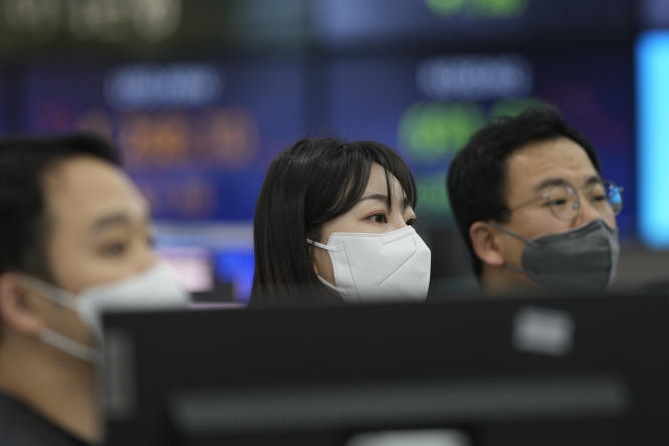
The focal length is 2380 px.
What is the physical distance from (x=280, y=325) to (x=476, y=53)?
7.26m

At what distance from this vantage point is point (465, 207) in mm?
4888

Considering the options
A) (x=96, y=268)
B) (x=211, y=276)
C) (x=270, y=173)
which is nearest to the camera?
(x=96, y=268)

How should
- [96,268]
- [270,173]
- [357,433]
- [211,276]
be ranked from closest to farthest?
[357,433]
[96,268]
[270,173]
[211,276]

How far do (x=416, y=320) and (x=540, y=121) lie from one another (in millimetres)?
2999

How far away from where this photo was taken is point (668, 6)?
29.0ft

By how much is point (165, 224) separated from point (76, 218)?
6975mm

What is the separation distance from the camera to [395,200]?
14.4 ft

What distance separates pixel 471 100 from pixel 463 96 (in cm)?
3

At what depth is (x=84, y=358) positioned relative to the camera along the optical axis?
2526mm

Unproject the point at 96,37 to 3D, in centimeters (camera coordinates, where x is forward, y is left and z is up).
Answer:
(1044, 104, 81)

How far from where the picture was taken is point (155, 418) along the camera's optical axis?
1.78 m

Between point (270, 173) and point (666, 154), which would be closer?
point (270, 173)

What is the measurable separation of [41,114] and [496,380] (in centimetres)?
793

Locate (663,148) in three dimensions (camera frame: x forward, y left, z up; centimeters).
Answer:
(876, -121, 27)

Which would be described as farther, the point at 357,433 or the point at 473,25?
the point at 473,25

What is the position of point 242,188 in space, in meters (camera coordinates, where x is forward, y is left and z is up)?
(9.40, 0.36, 0.14)

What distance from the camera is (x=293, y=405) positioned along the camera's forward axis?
70.2 inches

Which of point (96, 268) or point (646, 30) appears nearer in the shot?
point (96, 268)

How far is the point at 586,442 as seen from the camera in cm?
181

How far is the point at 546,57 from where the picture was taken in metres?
8.96

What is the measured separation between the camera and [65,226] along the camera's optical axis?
2.47 metres

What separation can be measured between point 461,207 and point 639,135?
13.0 ft
